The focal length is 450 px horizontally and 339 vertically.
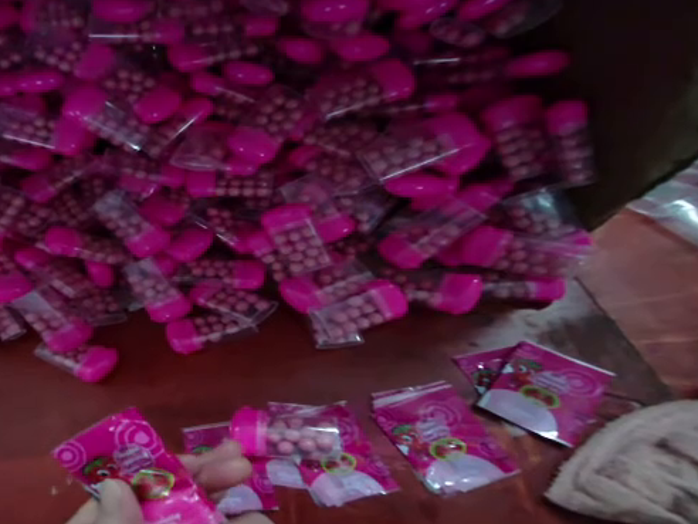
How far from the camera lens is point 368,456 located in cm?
30.5

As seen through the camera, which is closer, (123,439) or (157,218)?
(123,439)

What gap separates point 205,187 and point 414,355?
228 mm

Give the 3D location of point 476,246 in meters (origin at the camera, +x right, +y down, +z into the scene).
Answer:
(0.082, -0.014, 0.373)

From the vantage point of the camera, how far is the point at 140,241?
323mm

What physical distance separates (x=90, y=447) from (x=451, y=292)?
27.5 cm

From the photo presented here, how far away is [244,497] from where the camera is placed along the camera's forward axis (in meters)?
0.270

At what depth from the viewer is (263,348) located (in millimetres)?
341

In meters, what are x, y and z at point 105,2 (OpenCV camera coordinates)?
(-0.158, -0.239, 0.282)

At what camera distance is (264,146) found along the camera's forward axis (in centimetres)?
34.1

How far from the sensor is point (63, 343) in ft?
0.987

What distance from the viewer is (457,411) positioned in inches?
13.08

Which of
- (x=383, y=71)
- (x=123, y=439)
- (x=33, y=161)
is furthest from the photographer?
(x=383, y=71)

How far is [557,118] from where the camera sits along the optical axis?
0.352m

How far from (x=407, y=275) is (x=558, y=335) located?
107 millimetres

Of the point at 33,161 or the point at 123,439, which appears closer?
the point at 123,439

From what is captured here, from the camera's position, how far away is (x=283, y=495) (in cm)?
28.0

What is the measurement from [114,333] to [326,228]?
204 mm

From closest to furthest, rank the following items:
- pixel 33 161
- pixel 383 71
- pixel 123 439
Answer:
pixel 123 439, pixel 33 161, pixel 383 71

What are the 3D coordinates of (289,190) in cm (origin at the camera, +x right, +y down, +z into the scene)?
(-4.7, -7.9, 38.4)

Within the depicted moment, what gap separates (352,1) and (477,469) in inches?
15.18

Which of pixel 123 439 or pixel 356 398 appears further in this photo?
pixel 356 398

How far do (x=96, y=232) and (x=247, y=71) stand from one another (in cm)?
20.2
